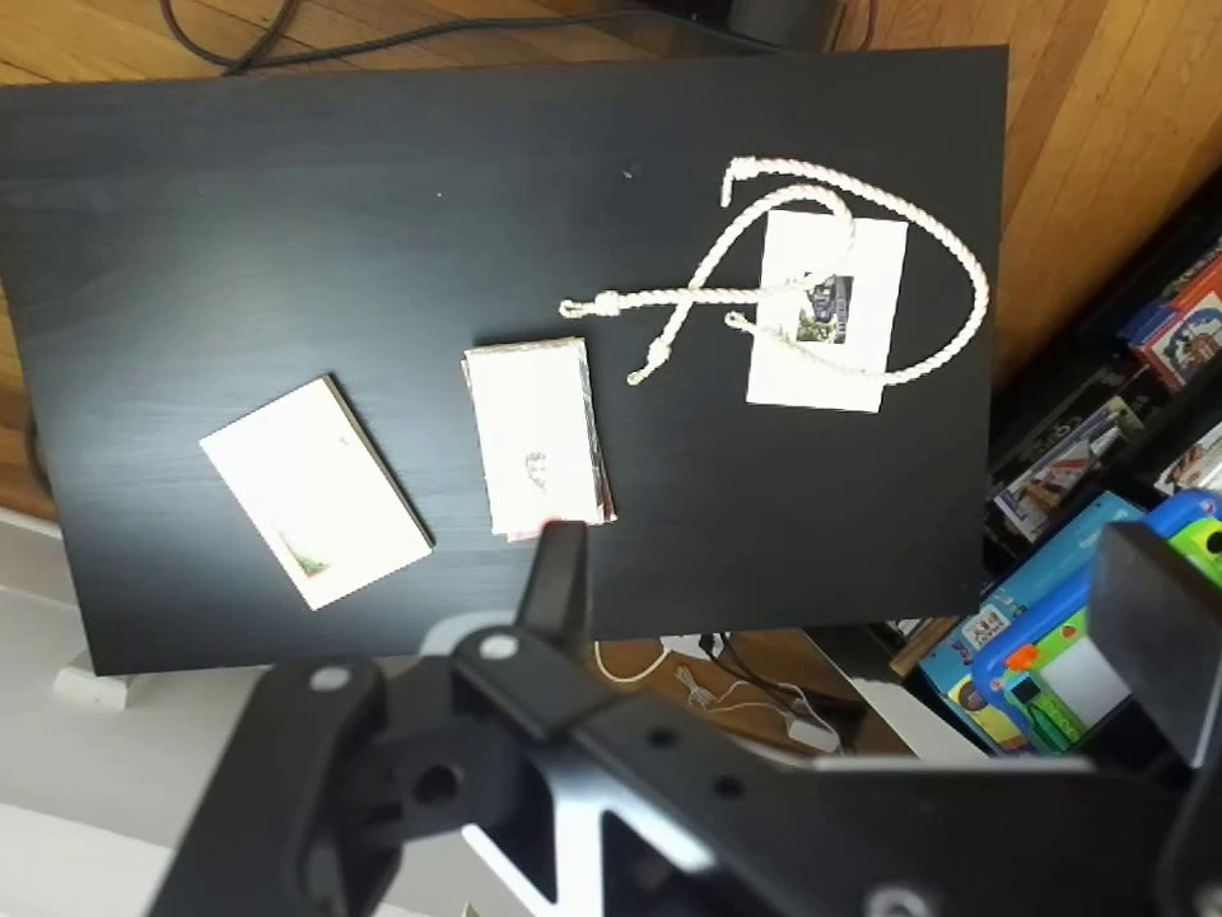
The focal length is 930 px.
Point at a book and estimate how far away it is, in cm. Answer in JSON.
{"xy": [293, 456], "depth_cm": 88.3}
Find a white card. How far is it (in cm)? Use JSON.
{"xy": [836, 316], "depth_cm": 88.2}
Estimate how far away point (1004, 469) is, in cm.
133.6
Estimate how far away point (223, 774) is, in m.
0.092
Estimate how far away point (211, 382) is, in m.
0.863
